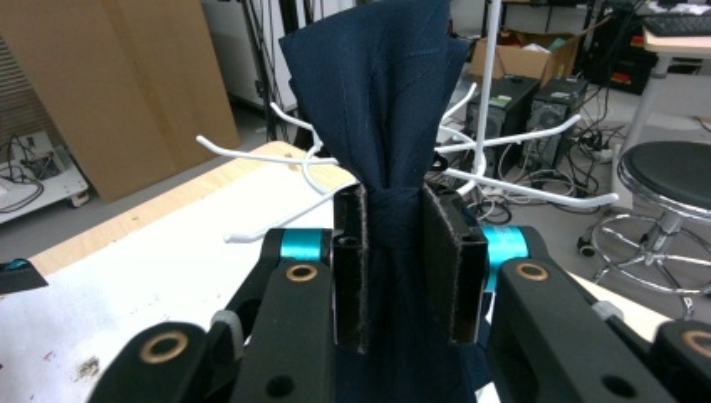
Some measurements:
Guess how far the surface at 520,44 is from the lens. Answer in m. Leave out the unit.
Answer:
2.4
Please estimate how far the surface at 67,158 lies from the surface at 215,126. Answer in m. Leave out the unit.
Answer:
0.8
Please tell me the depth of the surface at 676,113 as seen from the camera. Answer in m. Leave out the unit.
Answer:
2.0
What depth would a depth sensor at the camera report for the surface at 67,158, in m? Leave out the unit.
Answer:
1.9
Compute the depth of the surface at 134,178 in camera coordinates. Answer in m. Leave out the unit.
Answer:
1.8
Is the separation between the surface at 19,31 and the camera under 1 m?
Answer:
No.
